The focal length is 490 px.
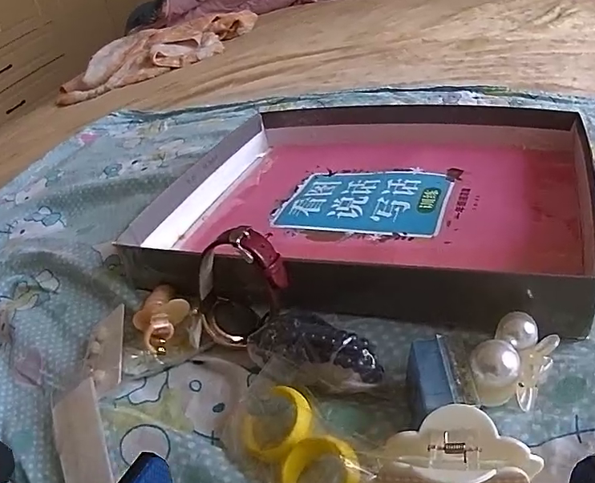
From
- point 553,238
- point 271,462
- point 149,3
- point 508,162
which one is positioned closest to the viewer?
point 271,462

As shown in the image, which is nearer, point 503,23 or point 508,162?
point 508,162

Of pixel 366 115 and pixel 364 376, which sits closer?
pixel 364 376

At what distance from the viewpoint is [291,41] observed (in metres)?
0.99

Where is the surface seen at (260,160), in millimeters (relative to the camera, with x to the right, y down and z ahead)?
(-37, -79, 477)

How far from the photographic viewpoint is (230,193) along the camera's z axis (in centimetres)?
43.2

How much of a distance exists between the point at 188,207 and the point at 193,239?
0.118 ft

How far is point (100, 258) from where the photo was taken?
1.293 ft

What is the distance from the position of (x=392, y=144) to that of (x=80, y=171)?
1.336 ft

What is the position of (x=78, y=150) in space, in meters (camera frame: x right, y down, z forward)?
(-0.331, -0.146, 0.685)

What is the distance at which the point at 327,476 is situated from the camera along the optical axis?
18.6 cm

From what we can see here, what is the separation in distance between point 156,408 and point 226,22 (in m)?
1.20

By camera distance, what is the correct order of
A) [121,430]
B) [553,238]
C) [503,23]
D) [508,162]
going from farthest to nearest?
[503,23]
[508,162]
[553,238]
[121,430]

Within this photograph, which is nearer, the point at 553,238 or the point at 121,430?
the point at 121,430

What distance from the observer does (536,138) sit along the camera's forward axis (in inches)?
14.94

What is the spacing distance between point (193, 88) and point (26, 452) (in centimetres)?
68.8

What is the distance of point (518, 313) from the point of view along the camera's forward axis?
215mm

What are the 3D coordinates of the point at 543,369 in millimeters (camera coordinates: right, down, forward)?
(120, 61, 214)

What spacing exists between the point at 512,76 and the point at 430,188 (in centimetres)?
31.8

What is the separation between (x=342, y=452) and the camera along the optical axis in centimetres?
18.8

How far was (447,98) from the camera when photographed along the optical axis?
0.52m

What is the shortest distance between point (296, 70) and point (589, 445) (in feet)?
2.24

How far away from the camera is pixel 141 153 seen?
58.6cm
